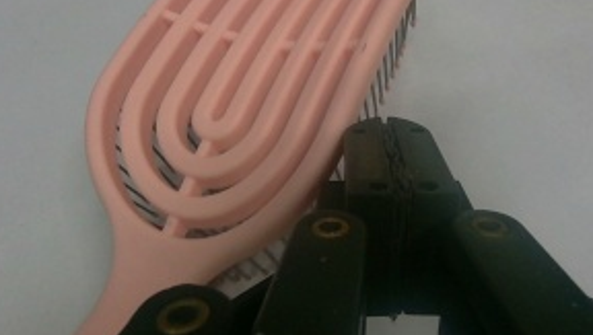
<question>What's the distance to the hairbrush seen at (246, 91) from the camera position? No need to be exact.</question>
<answer>0.10 m</answer>
<question>Now determine: the spot at (64, 81) or the spot at (178, 136), which is farther from the camera?</question>
<answer>The spot at (64, 81)</answer>
<question>distance camera the spot at (297, 165)
No need to be exact.</question>
<answer>0.10 m</answer>
